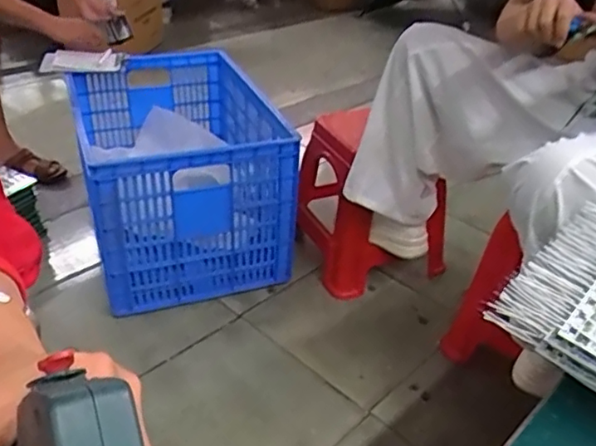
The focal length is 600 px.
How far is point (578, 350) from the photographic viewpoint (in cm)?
36.3

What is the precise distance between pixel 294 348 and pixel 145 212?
1.514ft

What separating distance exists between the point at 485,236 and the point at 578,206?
2.702 ft

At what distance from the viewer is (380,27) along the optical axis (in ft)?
9.068

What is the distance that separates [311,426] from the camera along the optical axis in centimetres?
117.0

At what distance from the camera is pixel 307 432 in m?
1.158

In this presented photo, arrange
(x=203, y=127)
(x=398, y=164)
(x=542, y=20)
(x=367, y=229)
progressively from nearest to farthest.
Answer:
(x=542, y=20) → (x=398, y=164) → (x=367, y=229) → (x=203, y=127)

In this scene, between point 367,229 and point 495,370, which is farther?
point 367,229

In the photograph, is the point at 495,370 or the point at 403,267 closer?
the point at 495,370

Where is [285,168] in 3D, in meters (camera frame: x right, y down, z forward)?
(-0.030, -0.128, 1.398)

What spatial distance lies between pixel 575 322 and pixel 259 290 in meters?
1.180

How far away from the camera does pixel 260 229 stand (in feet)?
4.828

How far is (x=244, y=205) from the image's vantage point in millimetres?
1433

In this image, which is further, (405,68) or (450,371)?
(450,371)

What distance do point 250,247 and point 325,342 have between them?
294 mm

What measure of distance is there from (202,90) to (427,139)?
0.881m

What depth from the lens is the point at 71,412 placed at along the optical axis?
0.179 m

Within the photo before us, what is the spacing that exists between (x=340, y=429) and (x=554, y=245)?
57.1cm

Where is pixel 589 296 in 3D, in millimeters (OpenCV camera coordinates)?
(197, 50, 403)

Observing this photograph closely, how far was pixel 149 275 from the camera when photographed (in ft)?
4.598

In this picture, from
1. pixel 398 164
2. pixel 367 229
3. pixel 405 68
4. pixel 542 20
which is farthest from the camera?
pixel 367 229

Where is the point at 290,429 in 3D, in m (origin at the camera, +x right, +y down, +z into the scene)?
(-0.015, 0.405, 1.171)

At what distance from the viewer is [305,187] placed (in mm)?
1636
